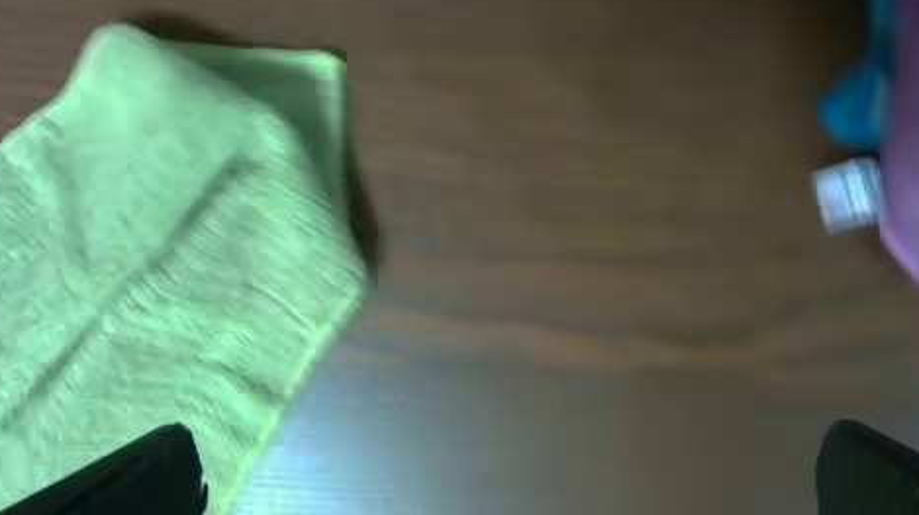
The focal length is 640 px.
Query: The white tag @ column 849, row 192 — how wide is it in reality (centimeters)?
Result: About 2.5 cm
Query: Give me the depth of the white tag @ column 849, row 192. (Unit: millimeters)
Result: About 260 mm
